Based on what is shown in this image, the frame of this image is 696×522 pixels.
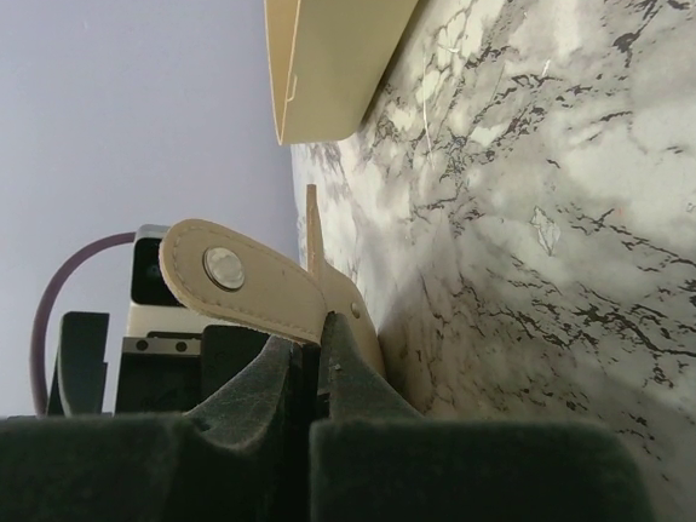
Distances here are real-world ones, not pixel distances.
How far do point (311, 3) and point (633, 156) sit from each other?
110mm

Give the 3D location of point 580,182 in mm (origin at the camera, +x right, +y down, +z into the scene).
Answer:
(46, -16, 105)

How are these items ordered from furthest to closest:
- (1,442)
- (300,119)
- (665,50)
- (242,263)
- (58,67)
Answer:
(58,67) > (300,119) > (242,263) > (665,50) > (1,442)

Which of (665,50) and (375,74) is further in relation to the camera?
(375,74)

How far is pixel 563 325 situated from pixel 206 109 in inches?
27.27

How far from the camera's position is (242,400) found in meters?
0.084

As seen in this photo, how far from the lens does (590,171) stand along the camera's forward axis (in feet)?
0.334

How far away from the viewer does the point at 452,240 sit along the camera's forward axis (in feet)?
0.571

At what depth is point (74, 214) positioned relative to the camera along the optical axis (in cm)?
71.2

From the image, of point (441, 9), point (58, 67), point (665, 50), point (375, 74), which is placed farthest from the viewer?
point (58, 67)

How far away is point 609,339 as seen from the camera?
10.1 centimetres

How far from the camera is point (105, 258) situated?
0.726 metres

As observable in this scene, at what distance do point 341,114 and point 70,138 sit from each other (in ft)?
1.927

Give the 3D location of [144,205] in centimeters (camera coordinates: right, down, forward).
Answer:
(-28.4, -7.8, 72.8)

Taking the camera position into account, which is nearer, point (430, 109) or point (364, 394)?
point (364, 394)

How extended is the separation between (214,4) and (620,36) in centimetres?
72.6

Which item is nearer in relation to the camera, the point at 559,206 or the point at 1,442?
the point at 1,442

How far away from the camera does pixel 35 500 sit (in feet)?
0.099

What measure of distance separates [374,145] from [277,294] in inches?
6.63

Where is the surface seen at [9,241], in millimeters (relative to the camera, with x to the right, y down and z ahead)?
(-461, -26, 701)

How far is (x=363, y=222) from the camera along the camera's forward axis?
305 mm

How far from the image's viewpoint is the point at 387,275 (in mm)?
262
